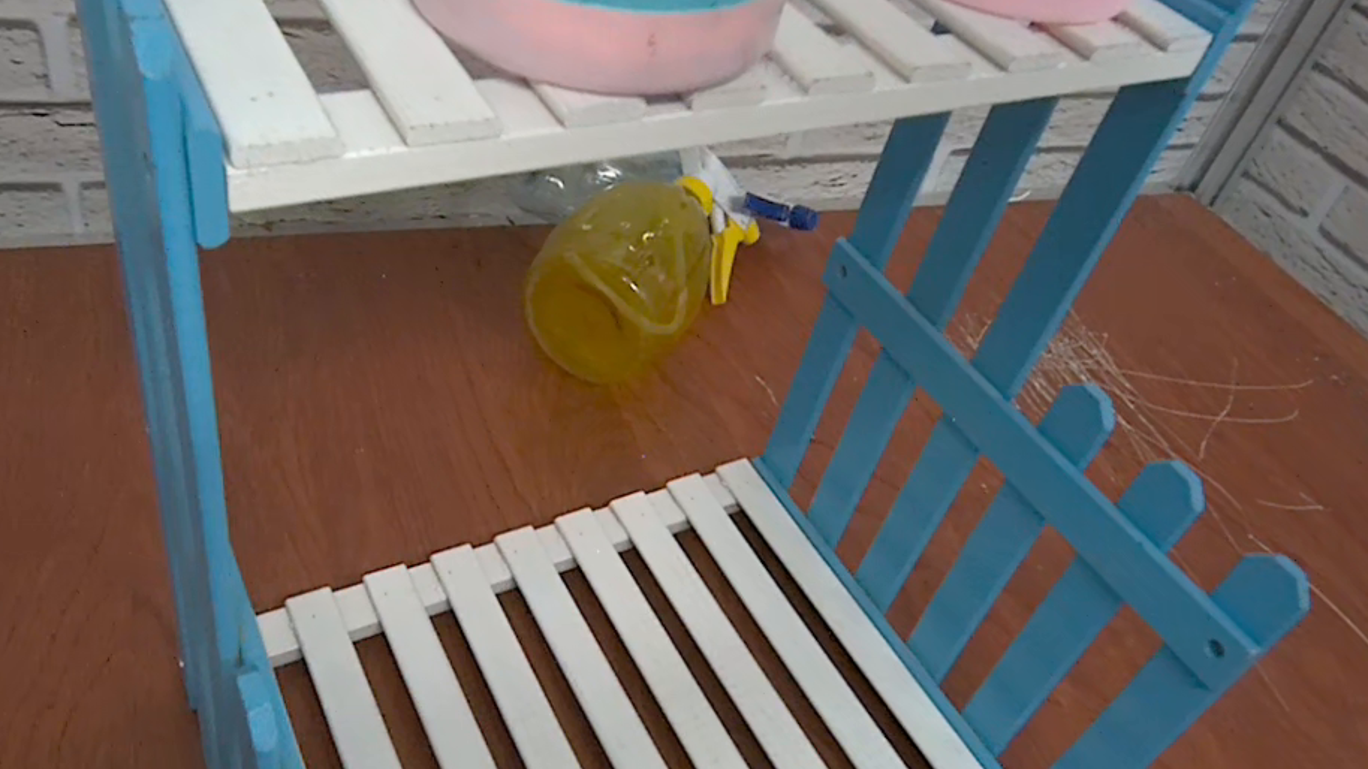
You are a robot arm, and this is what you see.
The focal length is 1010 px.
Q: Is the breadth of the yellow container smaller than 6 inches? True or false?
A: true
Q: Which is farther from the spot the photo was taken from, the yellow container or the shelf rack at <219, 126>?
A: the yellow container
Q: How far is it from the yellow container at <618, 276> over to the shelf rack at <219, 126>?
A: 15.0 inches
